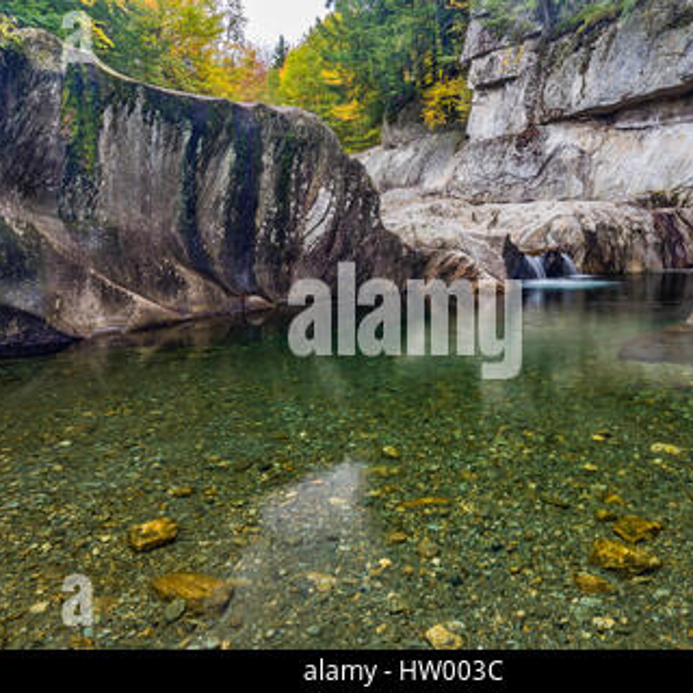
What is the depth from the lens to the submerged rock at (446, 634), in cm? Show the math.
Opposite edges: (424, 637), (462, 637)
Real span across the line of sight ≈ 15.0 cm
Apparent span = 462 - 424 = 38 px
Focal length ≈ 480 px
Depth = focal length · real span / apparent span = 480 · 15.0 / 38 = 189.5 cm
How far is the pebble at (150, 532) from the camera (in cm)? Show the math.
Opposite edges: (128, 541), (178, 526)
Real span across the line of sight ≈ 28.1 cm
Apparent span = √((178 - 128)² + (541 - 526)²) = 52 px
Depth = focal length · real span / apparent span = 480 · 28.1 / 52 = 259.4 cm
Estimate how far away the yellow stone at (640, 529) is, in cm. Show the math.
Opposite edges: (612, 523), (658, 534)
Real span across the line of sight ≈ 25.3 cm
Apparent span = √((658 - 612)² + (534 - 523)²) = 47 px
Depth = focal length · real span / apparent span = 480 · 25.3 / 47 = 258.4 cm
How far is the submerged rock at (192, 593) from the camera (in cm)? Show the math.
Opposite edges: (152, 581), (230, 597)
Real span across the line of sight ≈ 36.4 cm
Apparent span = √((230 - 152)² + (597 - 581)²) = 80 px
Depth = focal length · real span / apparent span = 480 · 36.4 / 80 = 218.4 cm
